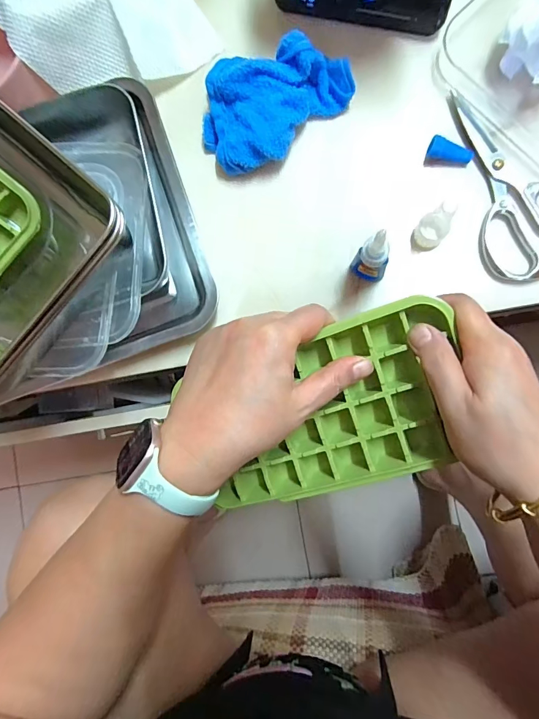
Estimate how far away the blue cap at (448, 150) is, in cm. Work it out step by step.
Edges: (427, 148), (472, 158)
True span ≈ 4.3 cm
Apparent span = √((472 - 427)² + (158 - 148)²) = 46 px
Focal length ≈ 390 px
Depth = focal length × true span / apparent span = 390 × 4.3 / 46 = 36.5 cm
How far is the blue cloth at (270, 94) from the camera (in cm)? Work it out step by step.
Edges: (202, 129), (351, 71)
True span ≈ 15.2 cm
Apparent span = √((351 - 202)² + (129 - 71)²) = 160 px
Depth = focal length × true span / apparent span = 390 × 15.2 / 160 = 37.0 cm
